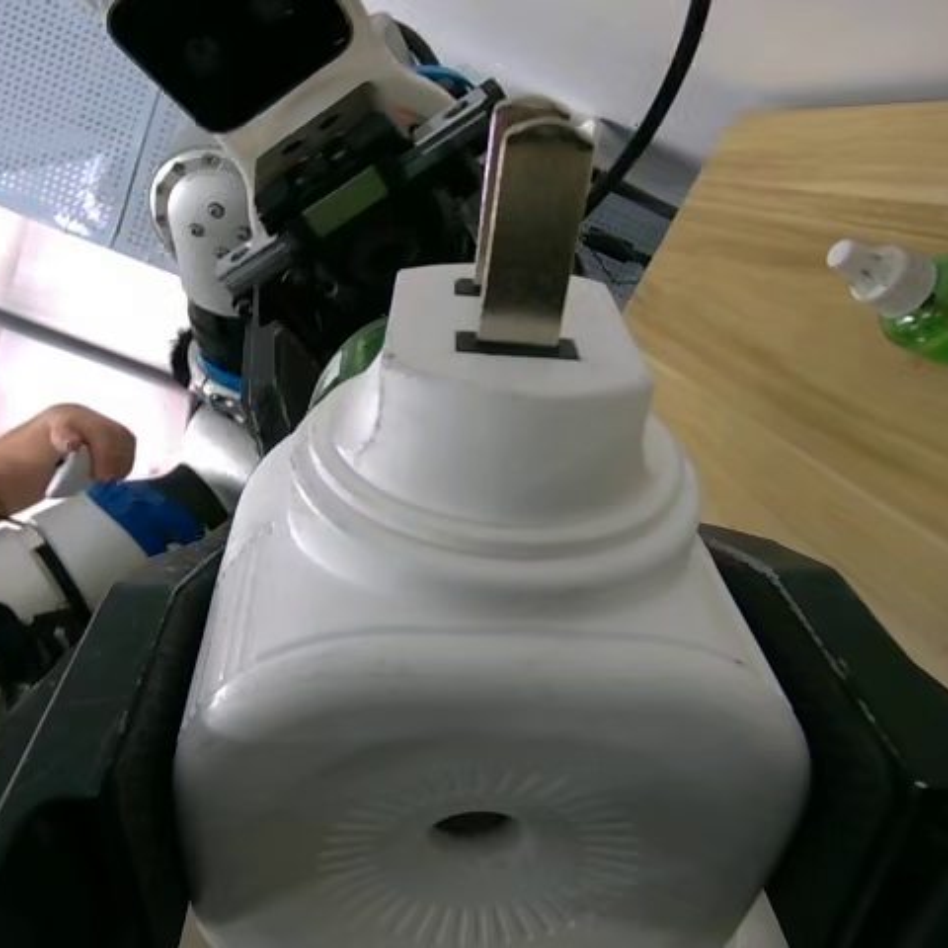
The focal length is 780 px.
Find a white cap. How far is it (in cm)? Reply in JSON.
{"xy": [891, 277], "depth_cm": 33.4}
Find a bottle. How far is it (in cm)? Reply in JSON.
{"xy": [945, 307], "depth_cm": 34.1}
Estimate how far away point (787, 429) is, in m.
0.470
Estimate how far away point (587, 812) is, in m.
0.066
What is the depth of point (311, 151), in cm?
18.6
